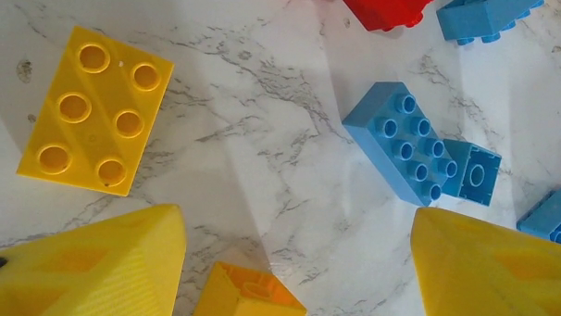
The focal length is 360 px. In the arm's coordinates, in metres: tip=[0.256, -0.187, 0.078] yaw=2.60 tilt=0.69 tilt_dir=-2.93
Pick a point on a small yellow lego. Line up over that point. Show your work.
Small yellow lego: pixel (245, 302)
Going straight down, the gripper lands at: (215, 171)
Offset right in the image ≈ 0.001 m
Offset up in the image ≈ -0.042 m
Image right, in the arm's axes = (cos(yaw), sin(yaw)) = (cos(2.60), sin(2.60)) = (-0.857, 0.516)
Image up, in the arm's axes = (-sin(yaw), cos(yaw)) = (-0.516, -0.857)
Move = offset right × image right + offset up × image up = 0.001 × (-0.857, 0.516) + (-0.042) × (-0.516, -0.857) = (0.021, 0.037) m
Goal = tip + move = (0.256, -0.187) + (0.021, 0.037) = (0.277, -0.150) m
Length of the move = √(0.021² + 0.037²) = 0.043 m
Lined up before moving (within 0.02 m)? 0.043 ≥ 0.02, so no
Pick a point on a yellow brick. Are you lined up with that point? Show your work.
Yellow brick: pixel (93, 112)
Going straight down, the gripper lands at: (215, 171)
Offset right in the image ≈ -0.046 m
Offset up in the image ≈ 0.027 m
Image right, in the arm's axes = (cos(yaw), sin(yaw)) = (cos(2.60), sin(2.60)) = (-0.857, 0.516)
Image up, in the arm's axes = (-sin(yaw), cos(yaw)) = (-0.516, -0.857)
Move = offset right × image right + offset up × image up = -0.046 × (-0.857, 0.516) + 0.027 × (-0.516, -0.857) = (0.025, -0.047) m
Goal = tip + move = (0.256, -0.187) + (0.025, -0.047) = (0.281, -0.234) m
Length of the move = √(0.025² + (-0.047)²) = 0.053 m
Lined up (within 0.02 m)? 0.053 ≥ 0.02, so no
